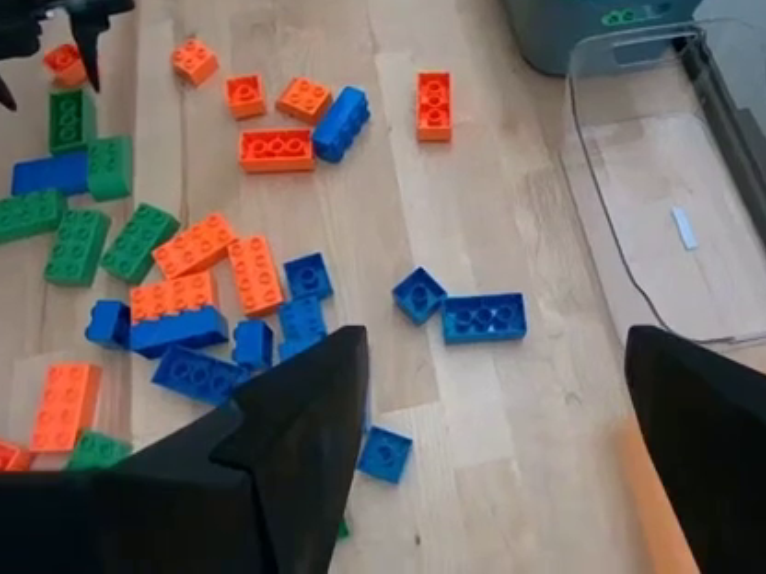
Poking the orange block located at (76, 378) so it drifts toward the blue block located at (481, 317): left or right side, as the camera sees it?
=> left
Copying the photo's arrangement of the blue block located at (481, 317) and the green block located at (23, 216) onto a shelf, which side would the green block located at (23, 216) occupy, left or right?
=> left
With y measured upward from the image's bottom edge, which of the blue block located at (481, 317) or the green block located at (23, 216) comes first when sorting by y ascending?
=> the blue block
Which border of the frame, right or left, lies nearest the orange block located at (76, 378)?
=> left
